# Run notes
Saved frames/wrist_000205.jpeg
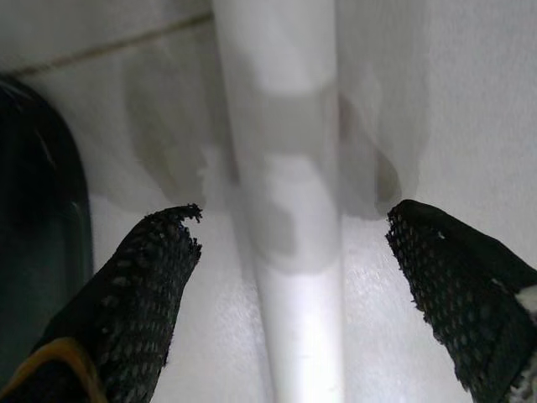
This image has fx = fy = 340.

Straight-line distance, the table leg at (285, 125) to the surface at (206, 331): 92 mm.
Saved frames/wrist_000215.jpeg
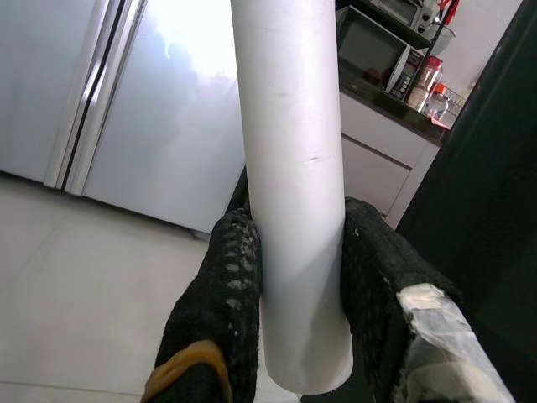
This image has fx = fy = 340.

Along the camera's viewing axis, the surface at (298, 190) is 80 mm out.
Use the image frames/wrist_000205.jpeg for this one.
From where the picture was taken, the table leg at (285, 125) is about 70 mm away.
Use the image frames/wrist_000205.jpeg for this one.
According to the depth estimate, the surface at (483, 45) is 83 mm from the camera.
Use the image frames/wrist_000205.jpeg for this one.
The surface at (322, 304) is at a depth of 92 mm.
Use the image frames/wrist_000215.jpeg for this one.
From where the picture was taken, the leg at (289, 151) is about 79 mm away.
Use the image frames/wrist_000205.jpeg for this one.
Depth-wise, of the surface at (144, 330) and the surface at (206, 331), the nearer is the surface at (144, 330).
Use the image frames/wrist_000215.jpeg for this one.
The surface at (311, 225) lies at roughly 80 mm from the camera.
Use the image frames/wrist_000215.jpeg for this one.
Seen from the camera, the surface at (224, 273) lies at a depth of 65 mm.
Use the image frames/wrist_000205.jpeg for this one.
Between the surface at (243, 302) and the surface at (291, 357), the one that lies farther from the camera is the surface at (243, 302).
